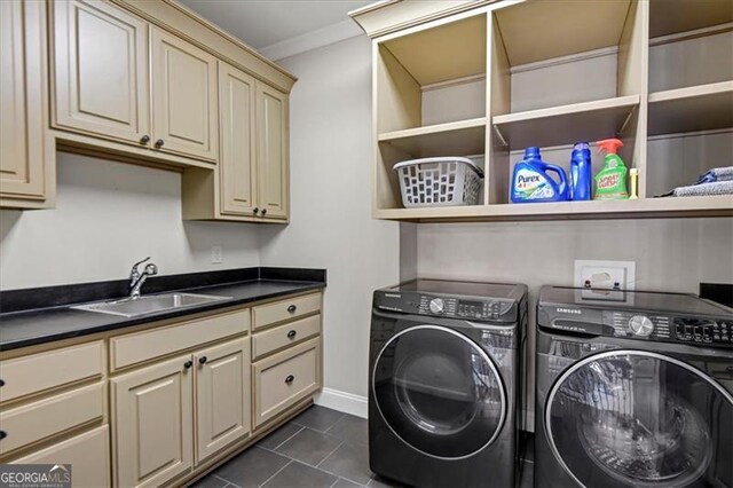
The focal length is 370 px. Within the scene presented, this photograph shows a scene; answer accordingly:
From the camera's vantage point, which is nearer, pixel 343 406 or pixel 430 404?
pixel 430 404

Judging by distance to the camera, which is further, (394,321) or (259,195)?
(259,195)

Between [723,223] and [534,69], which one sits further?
[534,69]

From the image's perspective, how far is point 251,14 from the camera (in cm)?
226

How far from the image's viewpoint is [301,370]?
237 centimetres

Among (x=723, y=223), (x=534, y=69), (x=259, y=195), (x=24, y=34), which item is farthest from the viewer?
(x=259, y=195)

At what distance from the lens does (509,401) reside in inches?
57.0

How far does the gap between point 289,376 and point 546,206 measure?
173cm

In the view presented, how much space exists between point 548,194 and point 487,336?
26.0 inches

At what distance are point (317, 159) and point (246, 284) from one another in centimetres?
99

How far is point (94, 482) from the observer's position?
1.33m

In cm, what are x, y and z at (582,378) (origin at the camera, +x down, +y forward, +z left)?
(49, 133, -78)

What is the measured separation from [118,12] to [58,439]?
1.72 m

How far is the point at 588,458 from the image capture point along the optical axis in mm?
1326

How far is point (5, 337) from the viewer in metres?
1.16

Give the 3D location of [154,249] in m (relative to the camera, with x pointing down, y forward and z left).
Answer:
(0.03, 2.09, 1.21)

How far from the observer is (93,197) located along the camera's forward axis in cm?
181

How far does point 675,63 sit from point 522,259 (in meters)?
1.13

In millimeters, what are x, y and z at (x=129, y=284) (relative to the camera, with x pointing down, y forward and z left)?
(216, 1952, 1257)

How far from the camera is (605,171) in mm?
1474

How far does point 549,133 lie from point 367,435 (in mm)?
1925

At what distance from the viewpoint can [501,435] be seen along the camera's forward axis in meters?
1.46

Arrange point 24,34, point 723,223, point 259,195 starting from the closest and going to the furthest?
point 24,34, point 723,223, point 259,195
